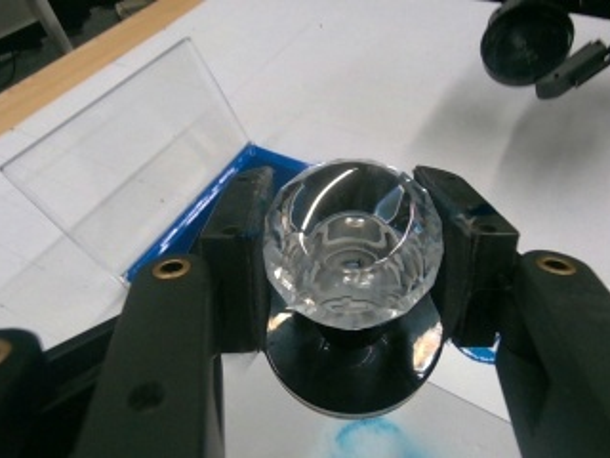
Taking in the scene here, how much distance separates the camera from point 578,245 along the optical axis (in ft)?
0.846

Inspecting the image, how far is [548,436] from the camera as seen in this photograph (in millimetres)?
61

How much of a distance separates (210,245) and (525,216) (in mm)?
258

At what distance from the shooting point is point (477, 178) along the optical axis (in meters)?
0.300

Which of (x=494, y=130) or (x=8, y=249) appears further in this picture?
(x=494, y=130)

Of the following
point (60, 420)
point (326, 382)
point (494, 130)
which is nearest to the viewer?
point (60, 420)

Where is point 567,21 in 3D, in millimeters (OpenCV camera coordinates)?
(162, -128, 246)

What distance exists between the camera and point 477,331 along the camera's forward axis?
0.285 ft

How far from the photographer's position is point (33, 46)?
1.743 m

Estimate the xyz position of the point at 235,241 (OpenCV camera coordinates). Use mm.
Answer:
(-13, 2, 79)

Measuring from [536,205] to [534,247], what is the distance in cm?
3.8

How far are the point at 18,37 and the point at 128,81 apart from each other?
76.26 inches

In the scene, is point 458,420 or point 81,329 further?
point 81,329

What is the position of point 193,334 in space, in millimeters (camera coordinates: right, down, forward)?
(-16, 16, 61)

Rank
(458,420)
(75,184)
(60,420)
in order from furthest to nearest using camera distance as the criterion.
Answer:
(75,184)
(458,420)
(60,420)

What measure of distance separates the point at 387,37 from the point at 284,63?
0.116 metres

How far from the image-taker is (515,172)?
30.1 centimetres

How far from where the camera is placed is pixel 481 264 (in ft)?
0.262

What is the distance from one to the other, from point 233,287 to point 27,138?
14.58 inches

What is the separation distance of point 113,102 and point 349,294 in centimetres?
20.9

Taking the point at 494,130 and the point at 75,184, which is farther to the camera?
the point at 494,130

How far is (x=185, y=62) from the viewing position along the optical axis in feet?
0.875

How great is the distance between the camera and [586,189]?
286 millimetres
